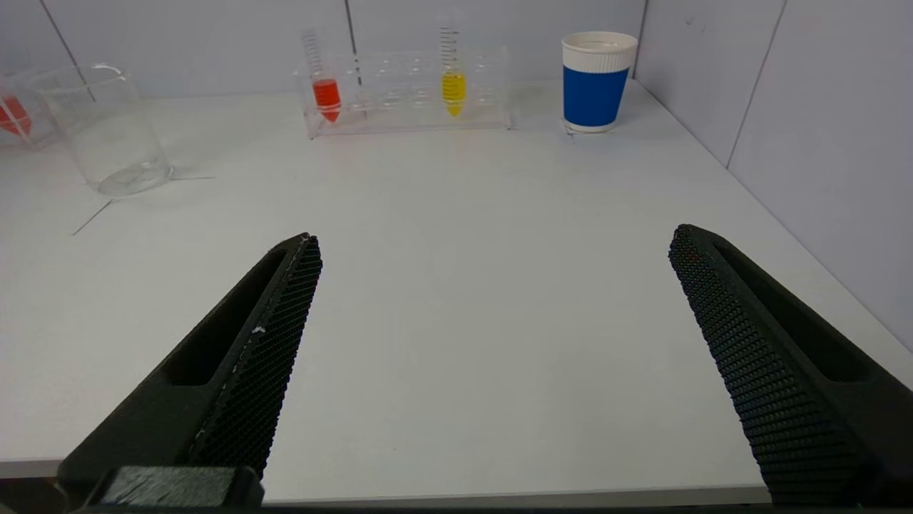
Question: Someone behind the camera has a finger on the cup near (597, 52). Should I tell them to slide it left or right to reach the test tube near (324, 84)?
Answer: left

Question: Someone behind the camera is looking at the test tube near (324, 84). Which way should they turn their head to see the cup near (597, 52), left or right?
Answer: right

